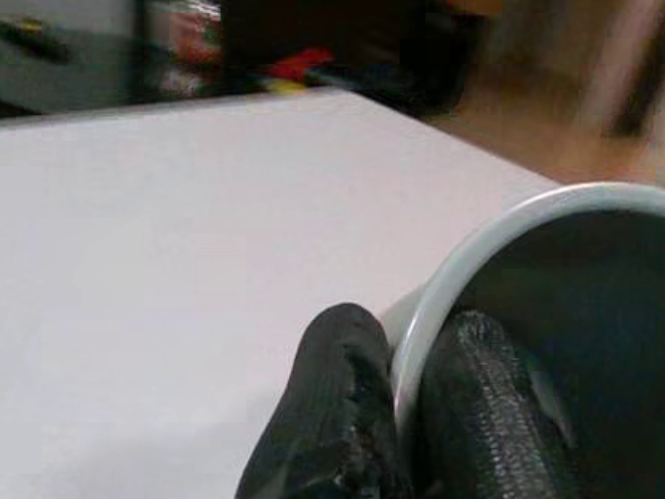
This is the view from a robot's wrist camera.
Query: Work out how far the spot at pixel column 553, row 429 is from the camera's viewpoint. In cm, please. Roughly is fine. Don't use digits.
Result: six centimetres
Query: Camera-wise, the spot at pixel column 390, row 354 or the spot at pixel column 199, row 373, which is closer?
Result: the spot at pixel column 390, row 354
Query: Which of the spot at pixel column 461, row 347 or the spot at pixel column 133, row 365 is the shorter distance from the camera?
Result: the spot at pixel column 461, row 347
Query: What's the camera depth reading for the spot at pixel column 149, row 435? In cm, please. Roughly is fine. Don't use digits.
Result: twenty-eight centimetres
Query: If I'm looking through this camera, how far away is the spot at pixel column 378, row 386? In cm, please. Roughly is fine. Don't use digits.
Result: seven centimetres
